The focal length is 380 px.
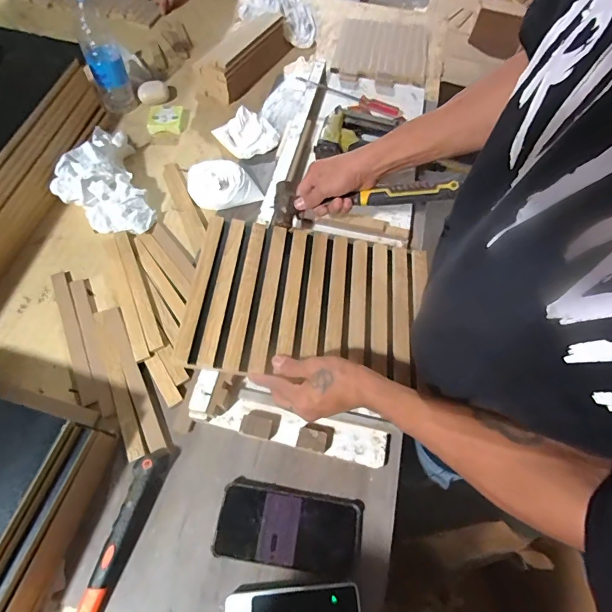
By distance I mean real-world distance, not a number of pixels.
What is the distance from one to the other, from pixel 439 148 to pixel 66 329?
1.903 feet

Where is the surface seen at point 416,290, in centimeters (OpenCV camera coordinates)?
(16.1, -2.2, 55.7)

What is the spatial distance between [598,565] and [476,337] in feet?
0.549

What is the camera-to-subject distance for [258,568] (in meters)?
0.426

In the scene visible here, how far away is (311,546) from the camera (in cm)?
43.9

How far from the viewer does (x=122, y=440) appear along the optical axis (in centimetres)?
48.9

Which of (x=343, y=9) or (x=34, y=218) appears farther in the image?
(x=343, y=9)

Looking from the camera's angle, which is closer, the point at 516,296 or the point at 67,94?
the point at 516,296

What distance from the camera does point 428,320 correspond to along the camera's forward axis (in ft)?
1.289

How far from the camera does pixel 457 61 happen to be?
1.929 meters

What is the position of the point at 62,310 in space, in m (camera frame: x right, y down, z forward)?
(-0.370, 0.006, 0.581)

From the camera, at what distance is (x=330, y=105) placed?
788 mm

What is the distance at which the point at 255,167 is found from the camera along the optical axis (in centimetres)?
74.0

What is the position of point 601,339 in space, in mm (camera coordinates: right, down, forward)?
(159, 18, 206)

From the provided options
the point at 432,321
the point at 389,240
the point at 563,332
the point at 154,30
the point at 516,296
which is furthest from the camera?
the point at 154,30

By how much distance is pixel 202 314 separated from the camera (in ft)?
1.659

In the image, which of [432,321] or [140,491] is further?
[140,491]

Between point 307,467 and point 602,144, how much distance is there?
0.439 m

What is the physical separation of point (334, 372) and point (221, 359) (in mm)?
148

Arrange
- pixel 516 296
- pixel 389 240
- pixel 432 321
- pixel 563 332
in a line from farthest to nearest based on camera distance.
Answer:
pixel 389 240 → pixel 432 321 → pixel 516 296 → pixel 563 332

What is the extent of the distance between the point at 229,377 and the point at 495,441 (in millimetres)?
312

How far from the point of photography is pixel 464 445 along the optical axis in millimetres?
340

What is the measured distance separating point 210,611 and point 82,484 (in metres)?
0.200
